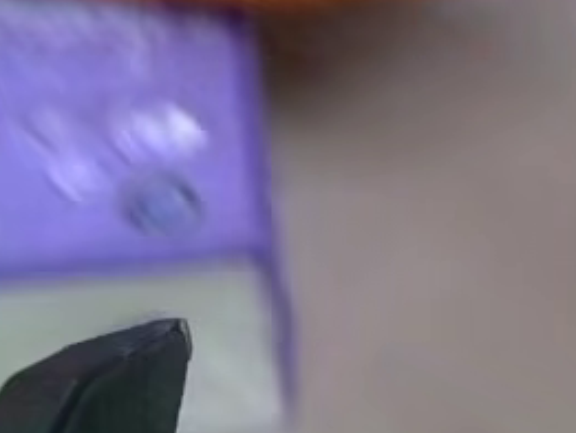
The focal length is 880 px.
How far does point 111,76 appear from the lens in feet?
0.562

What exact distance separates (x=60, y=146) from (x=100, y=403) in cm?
8.7

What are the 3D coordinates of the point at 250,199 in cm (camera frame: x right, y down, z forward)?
(-0.6, -0.2, 14.5)

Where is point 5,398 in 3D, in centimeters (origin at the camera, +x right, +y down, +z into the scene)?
(-2.4, 1.5, 7.6)

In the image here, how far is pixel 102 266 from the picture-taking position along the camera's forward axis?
0.136 metres

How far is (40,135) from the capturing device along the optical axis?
0.159 metres

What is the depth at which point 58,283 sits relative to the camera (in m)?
0.137

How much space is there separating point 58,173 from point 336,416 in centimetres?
7.0

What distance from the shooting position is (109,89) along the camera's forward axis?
0.551 ft

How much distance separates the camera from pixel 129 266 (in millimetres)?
136

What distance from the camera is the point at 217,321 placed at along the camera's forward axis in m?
0.147

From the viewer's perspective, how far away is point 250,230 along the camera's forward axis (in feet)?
0.458

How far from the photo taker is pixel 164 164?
0.498 feet

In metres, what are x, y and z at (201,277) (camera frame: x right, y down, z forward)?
(-0.013, 0.010, 0.139)
